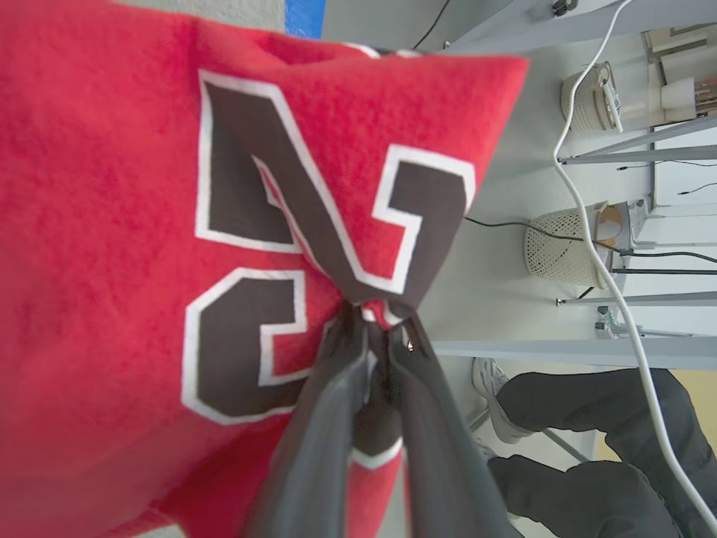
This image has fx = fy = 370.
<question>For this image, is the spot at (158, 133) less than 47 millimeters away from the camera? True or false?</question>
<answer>False.</answer>
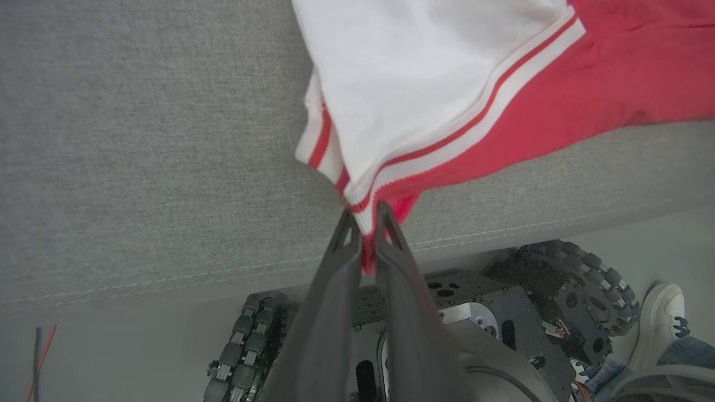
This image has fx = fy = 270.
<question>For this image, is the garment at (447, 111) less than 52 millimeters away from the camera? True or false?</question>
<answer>False.</answer>
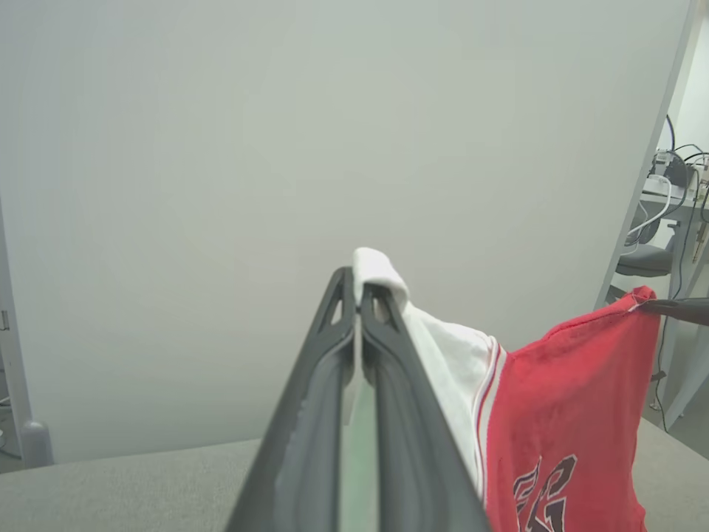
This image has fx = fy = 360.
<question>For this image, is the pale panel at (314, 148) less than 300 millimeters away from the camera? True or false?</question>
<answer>False.</answer>
